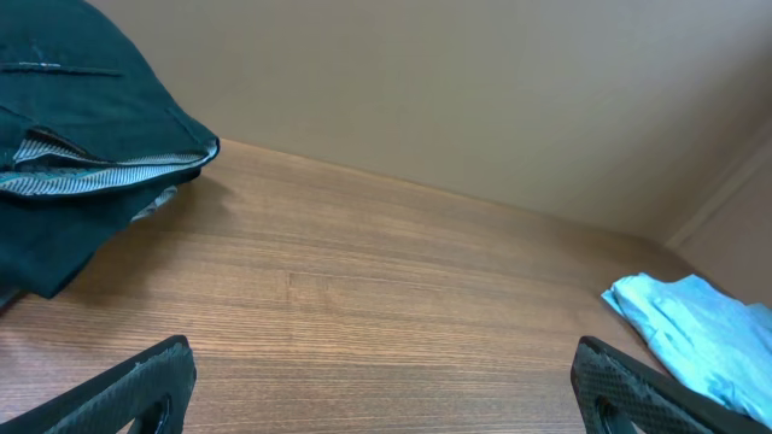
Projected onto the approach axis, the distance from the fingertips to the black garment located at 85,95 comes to 23.9 centimeters.
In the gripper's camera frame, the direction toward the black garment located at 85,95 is up.
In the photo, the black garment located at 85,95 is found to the left of the gripper.
